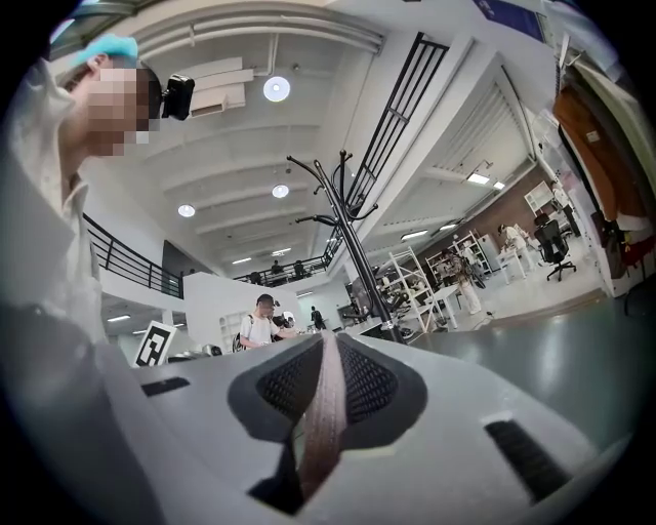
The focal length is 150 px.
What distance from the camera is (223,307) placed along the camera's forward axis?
4.613 meters

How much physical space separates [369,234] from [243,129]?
4656 mm

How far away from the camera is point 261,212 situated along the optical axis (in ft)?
22.129

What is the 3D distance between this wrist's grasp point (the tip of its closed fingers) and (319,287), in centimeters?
708.3

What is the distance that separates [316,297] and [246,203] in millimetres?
5110

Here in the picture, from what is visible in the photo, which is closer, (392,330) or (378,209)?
(392,330)

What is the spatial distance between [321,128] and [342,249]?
4082 millimetres

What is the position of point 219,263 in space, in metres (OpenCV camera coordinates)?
(-6.582, 0.374, 8.252)

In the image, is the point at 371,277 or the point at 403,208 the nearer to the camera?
the point at 371,277

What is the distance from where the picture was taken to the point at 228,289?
4.927m

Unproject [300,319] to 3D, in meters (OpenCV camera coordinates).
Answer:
(-0.965, 2.157, 5.082)

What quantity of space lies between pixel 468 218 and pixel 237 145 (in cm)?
865.5

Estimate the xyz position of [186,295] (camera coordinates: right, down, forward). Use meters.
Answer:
(-5.274, 1.442, 4.442)

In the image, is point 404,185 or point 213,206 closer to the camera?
point 404,185

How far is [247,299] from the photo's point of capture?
4944 mm

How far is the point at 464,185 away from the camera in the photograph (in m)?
3.116

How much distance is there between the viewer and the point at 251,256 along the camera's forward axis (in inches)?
356.54

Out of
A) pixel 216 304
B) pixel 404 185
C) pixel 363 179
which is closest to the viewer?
pixel 404 185

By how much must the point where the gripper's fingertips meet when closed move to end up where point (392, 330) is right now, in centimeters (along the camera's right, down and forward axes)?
(20.9, 18.4, 34.3)

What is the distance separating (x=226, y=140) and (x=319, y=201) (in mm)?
4039

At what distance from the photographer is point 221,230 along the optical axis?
6503 millimetres

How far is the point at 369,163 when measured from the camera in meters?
3.061

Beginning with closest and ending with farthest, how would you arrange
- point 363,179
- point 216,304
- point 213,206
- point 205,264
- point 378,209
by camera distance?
point 378,209, point 363,179, point 216,304, point 213,206, point 205,264

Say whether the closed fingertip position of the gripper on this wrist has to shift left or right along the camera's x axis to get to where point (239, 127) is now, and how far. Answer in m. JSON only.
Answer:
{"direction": "left", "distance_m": 2.540}

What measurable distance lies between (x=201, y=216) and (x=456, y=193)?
9.219 m

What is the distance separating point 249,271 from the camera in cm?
861.0

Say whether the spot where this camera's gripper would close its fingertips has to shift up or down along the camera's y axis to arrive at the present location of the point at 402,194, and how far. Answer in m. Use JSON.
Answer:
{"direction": "up", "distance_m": 1.128}
